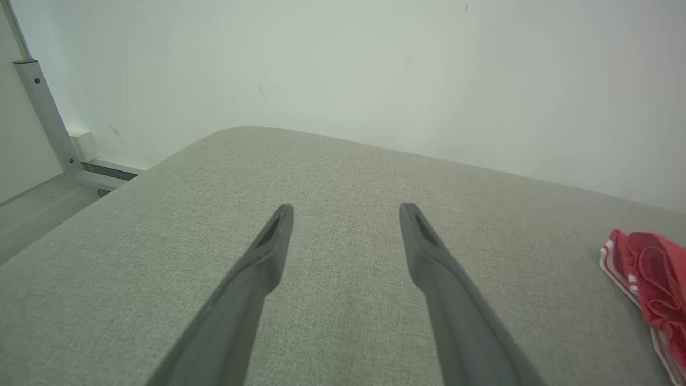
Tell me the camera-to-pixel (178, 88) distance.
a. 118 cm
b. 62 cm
b
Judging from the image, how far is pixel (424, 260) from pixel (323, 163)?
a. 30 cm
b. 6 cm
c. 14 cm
a
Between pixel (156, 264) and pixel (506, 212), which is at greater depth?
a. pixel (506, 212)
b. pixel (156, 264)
a
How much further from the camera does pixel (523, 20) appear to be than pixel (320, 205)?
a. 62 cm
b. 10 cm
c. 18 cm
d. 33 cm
c
